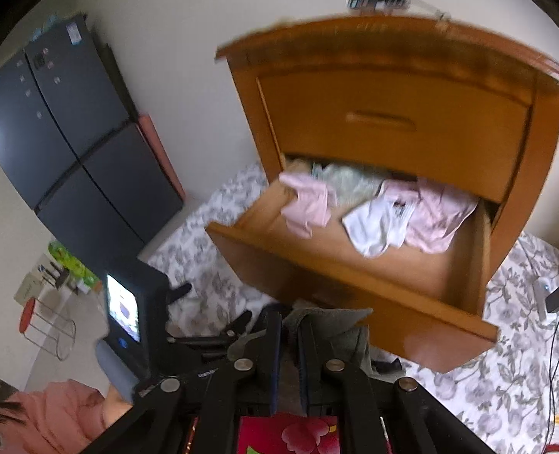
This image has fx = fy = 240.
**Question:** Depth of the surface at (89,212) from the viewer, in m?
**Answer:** 1.114m

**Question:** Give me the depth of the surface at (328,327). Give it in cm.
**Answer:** 11.2cm

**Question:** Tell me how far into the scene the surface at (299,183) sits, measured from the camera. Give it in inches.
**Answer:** 15.7in

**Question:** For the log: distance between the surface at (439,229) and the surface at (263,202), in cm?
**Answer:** 28.8cm

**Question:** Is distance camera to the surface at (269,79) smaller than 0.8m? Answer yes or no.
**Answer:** yes

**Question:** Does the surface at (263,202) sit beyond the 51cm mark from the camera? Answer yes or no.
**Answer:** no

